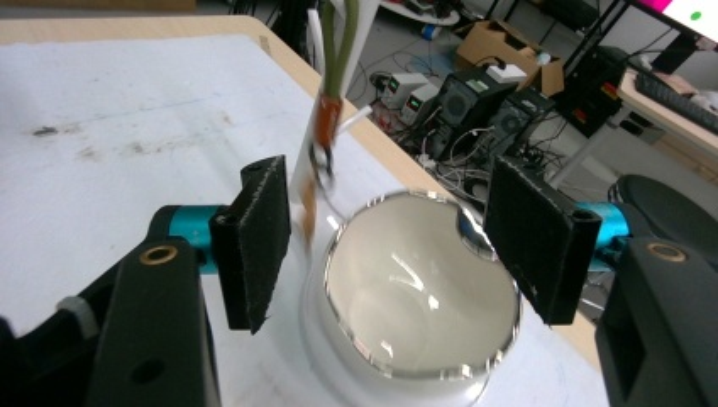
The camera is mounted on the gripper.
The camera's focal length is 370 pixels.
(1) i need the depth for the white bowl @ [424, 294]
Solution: Close to 0.297 m.
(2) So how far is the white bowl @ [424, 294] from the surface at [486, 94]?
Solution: My estimate is 1.339 m.
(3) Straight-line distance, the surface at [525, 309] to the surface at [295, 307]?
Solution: Close to 0.231 m.
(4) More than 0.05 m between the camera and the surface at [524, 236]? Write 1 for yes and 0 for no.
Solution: 1
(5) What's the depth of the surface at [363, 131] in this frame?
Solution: About 0.482 m from the camera.
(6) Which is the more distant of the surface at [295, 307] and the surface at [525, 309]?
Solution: The surface at [525, 309] is deeper.
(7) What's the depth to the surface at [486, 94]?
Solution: Approximately 1.451 m.
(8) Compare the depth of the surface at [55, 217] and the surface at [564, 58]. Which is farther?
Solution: The surface at [564, 58], by depth.
